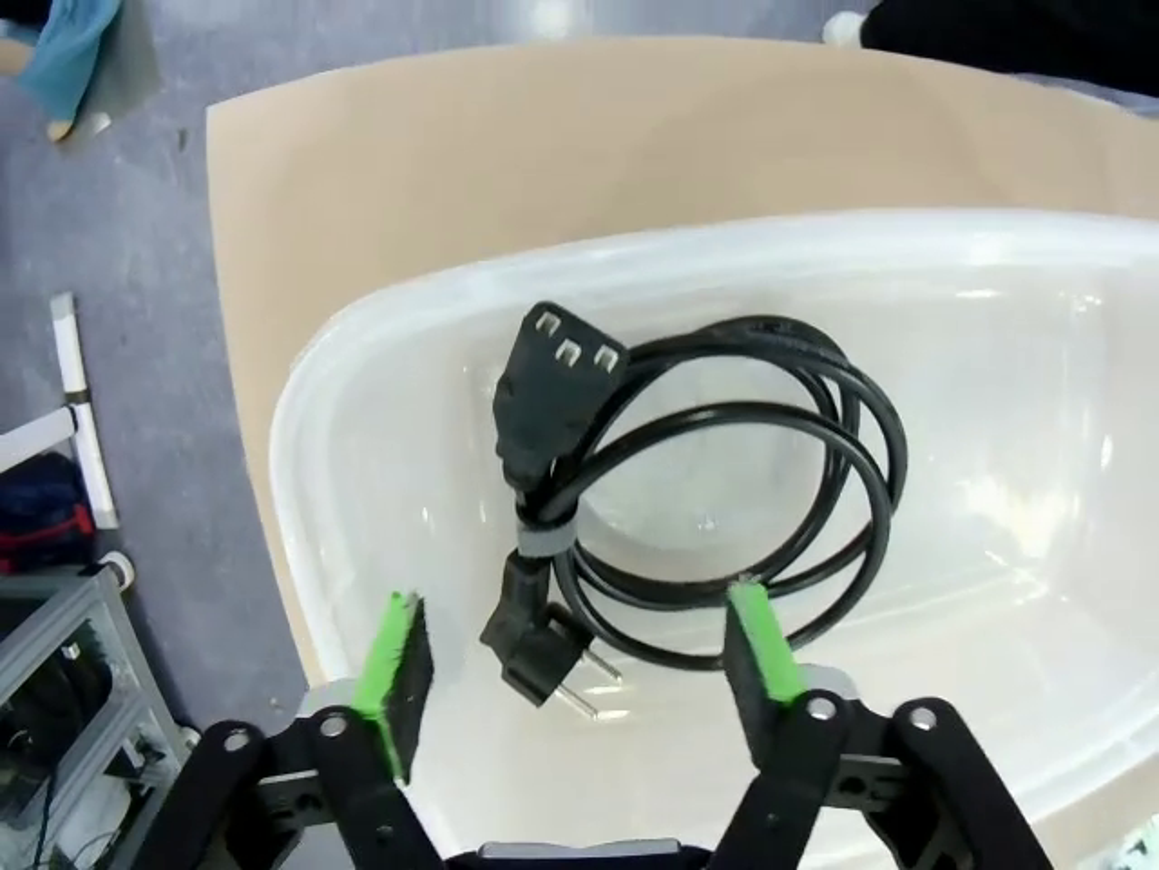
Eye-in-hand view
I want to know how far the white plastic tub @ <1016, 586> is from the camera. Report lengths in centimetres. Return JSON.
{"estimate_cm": 27}
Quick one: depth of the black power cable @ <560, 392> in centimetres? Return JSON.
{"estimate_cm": 15}
